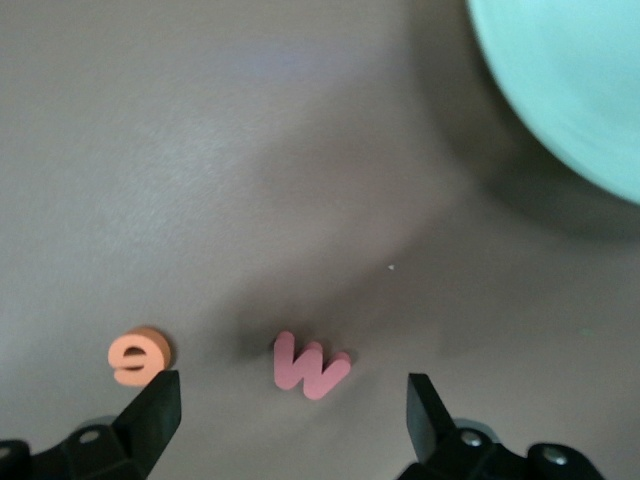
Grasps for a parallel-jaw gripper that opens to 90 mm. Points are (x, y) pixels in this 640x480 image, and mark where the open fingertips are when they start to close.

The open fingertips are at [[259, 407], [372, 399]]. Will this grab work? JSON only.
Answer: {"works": false, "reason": "slips"}

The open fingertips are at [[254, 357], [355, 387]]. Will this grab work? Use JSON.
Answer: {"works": true}

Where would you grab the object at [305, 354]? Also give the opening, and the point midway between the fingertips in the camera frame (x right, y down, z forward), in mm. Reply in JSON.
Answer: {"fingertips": [[290, 406], [324, 323]], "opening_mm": 46, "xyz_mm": [-7, 58, 179]}

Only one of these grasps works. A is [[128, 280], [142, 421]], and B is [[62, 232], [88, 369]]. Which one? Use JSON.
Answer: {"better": "A", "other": "misses"}

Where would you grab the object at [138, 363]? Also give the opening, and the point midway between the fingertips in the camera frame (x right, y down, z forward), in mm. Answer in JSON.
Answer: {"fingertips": [[91, 364], [192, 339]], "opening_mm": 51, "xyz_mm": [-84, 51, 179]}

